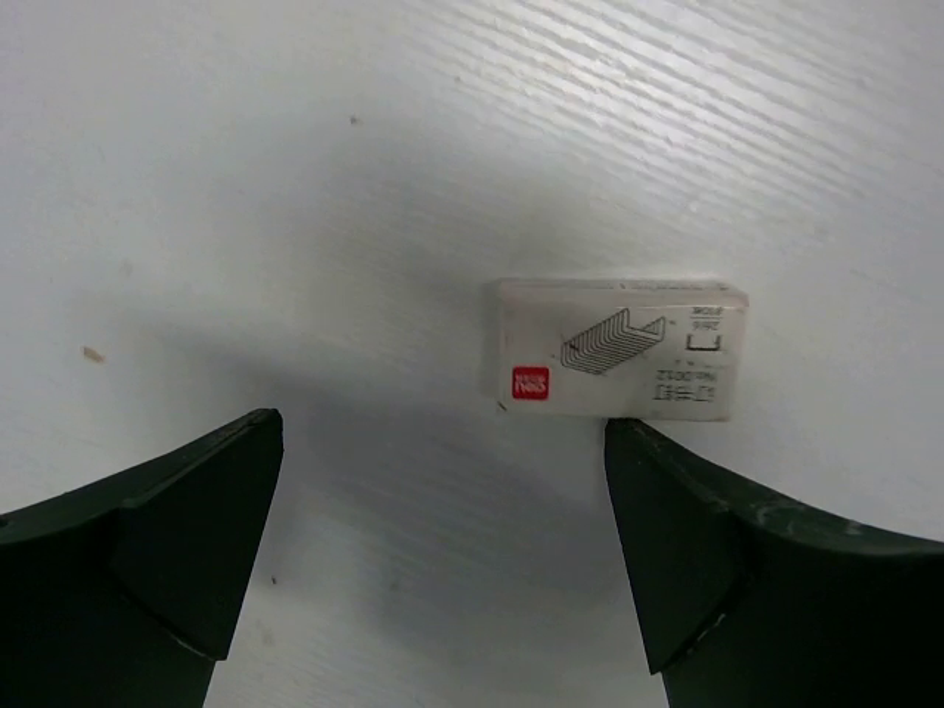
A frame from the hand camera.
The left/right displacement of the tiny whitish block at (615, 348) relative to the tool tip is 41 mm right.
